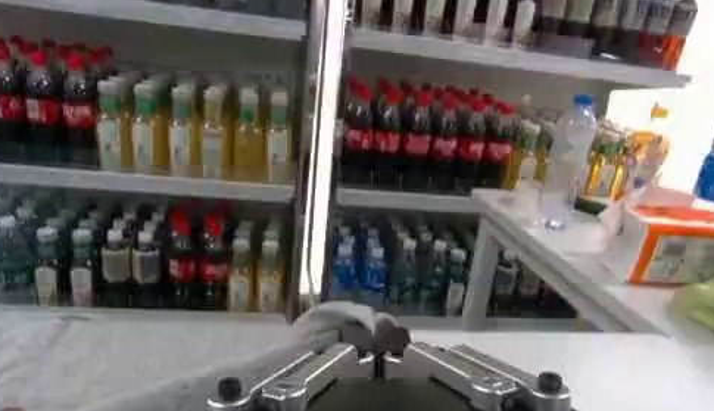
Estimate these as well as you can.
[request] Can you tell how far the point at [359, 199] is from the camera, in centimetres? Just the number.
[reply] 113
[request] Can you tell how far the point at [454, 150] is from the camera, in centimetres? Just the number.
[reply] 118
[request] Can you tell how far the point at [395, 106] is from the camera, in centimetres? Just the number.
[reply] 114
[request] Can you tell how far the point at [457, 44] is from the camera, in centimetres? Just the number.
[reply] 112
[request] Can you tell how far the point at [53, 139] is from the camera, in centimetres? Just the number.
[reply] 103
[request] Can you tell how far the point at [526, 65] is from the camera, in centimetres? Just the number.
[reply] 117
